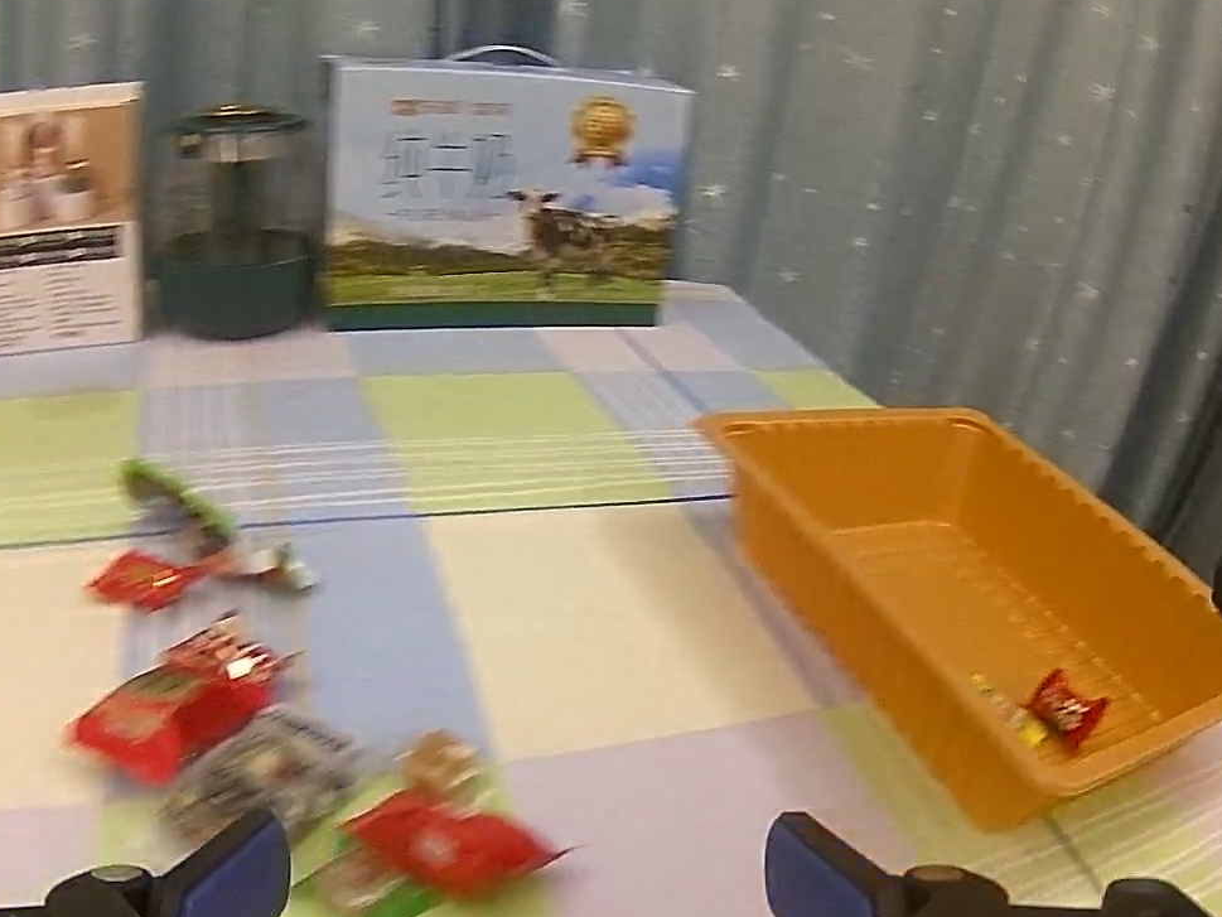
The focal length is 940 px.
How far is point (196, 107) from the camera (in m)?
0.787
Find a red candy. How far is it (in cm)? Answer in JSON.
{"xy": [172, 713], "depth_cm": 31.0}
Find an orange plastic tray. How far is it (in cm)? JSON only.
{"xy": [942, 559], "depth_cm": 51.5}
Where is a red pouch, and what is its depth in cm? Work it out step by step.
Pixel: (452, 849)
Edges: (346, 822), (532, 871)
Span in the image = sqrt((532 - 346)**2 + (871 - 822)**2) = 192 px
True span ~ 6.2 cm
Depth = focal length * true span / span in the image = 940 * 6.2 / 192 = 30.4 cm
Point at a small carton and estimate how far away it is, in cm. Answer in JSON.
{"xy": [46, 160], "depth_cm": 54.1}
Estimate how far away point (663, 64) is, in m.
0.821
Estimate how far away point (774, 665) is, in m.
0.421
